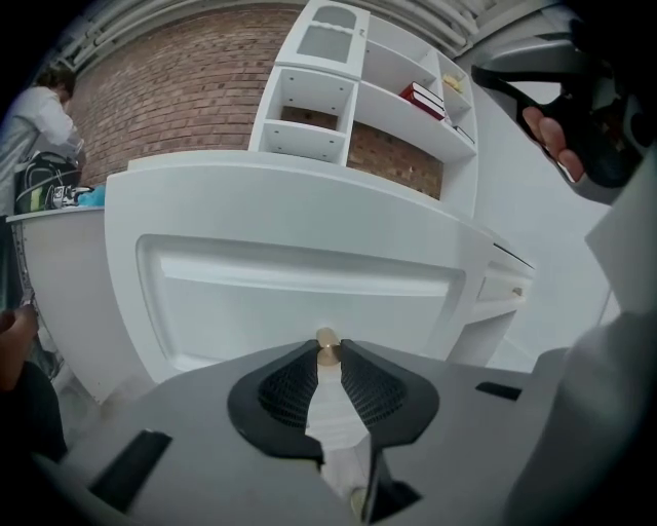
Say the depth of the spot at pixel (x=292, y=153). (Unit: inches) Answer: 22.1 inches
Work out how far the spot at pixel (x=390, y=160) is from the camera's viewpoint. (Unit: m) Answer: 0.753 meters
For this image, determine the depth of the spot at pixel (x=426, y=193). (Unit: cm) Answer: 85.5 centimeters
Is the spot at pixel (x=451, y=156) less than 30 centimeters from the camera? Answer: no
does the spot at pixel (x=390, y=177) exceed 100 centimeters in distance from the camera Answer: no
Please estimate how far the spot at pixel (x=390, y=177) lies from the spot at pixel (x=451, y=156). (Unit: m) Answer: 0.407 meters
